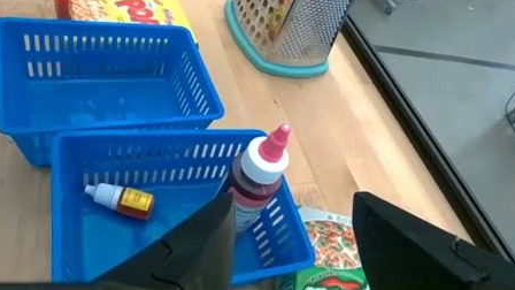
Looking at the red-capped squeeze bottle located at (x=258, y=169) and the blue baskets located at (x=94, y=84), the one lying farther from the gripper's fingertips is the blue baskets.
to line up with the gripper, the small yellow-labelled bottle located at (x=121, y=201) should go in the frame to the right.
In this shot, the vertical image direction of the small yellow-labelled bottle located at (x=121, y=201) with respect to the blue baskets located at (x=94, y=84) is down.
